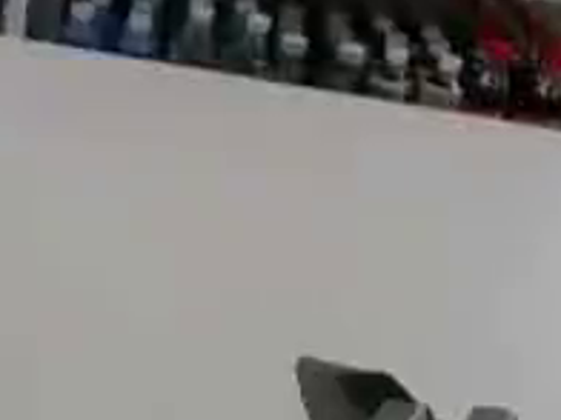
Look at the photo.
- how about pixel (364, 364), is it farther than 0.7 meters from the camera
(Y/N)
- N
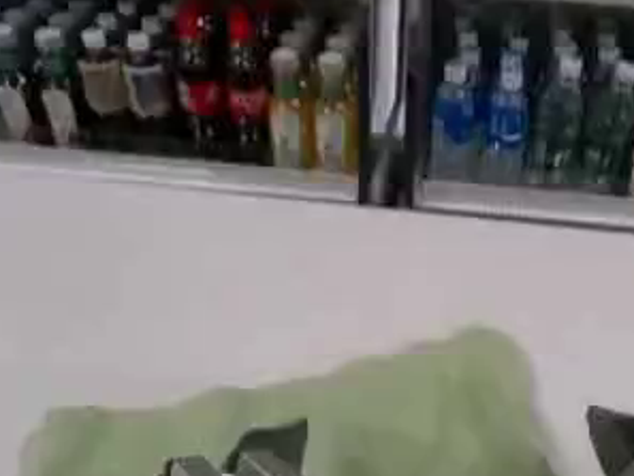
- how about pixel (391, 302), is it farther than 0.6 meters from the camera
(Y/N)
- N
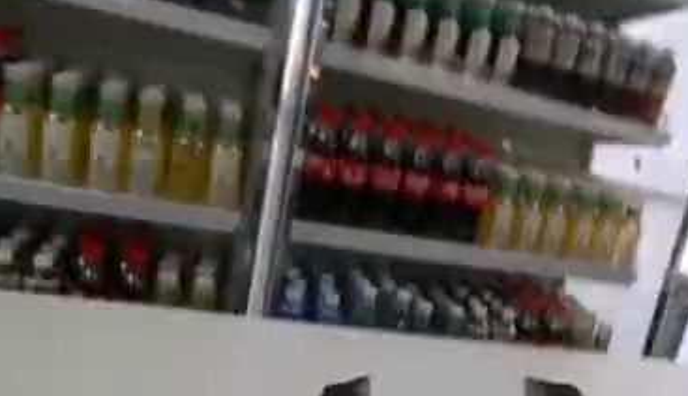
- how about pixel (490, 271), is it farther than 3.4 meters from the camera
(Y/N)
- N
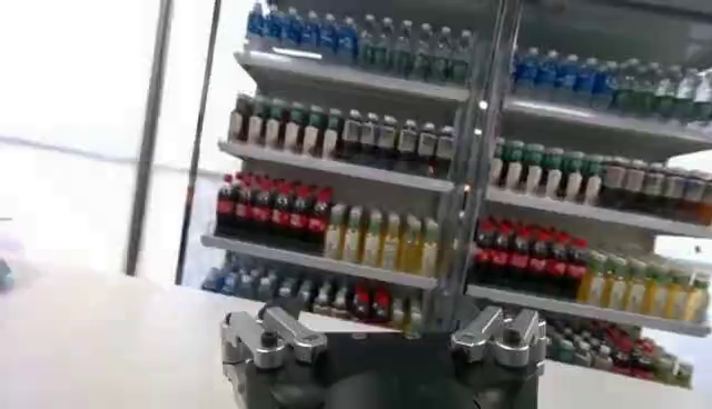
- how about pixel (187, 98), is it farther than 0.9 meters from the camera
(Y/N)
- Y
